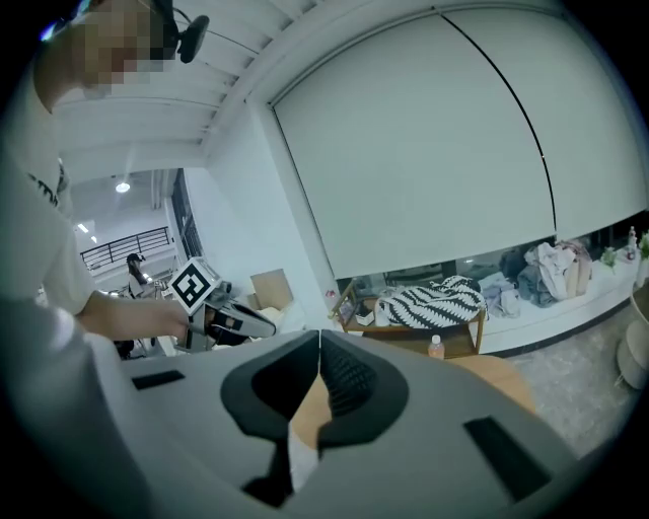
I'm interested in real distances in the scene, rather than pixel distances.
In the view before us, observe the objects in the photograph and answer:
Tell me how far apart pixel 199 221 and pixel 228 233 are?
123.5 centimetres

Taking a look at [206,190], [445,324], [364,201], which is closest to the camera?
[445,324]

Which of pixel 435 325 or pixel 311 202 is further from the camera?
pixel 311 202

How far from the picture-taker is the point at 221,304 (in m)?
0.225

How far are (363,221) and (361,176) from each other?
0.316 m

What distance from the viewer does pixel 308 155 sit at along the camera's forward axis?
3.705 feet

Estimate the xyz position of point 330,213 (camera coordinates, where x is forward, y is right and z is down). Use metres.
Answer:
(1.195, 0.064, -0.352)

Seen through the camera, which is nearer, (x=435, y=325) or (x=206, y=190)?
(x=435, y=325)

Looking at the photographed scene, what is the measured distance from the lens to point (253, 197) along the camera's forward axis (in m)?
1.329

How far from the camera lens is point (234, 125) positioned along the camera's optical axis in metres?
1.200

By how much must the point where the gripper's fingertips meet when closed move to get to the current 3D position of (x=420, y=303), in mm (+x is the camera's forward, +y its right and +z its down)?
(541, 478, 169)

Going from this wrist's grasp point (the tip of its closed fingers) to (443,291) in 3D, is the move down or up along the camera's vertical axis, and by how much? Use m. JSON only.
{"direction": "down", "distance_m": 0.108}

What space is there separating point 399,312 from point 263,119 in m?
1.785

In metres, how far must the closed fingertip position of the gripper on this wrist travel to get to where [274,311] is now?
1.568

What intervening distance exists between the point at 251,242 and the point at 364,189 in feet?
3.977

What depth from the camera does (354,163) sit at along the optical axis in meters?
0.972

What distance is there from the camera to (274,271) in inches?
57.63

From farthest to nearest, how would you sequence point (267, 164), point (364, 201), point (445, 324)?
point (267, 164) > point (364, 201) > point (445, 324)

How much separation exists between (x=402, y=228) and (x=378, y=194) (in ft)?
0.916

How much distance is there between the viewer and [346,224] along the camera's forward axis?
3.779ft

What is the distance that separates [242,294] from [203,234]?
4.627ft

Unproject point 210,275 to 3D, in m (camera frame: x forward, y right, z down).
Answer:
(0.215, -0.180, 0.029)

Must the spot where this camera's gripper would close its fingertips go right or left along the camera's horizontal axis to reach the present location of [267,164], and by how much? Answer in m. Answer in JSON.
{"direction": "left", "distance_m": 0.448}

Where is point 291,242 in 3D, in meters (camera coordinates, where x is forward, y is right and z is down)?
(1.225, -0.247, -0.119)

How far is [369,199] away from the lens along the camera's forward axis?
1.001m

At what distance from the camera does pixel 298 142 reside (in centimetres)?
113.4

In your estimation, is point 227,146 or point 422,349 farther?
point 227,146
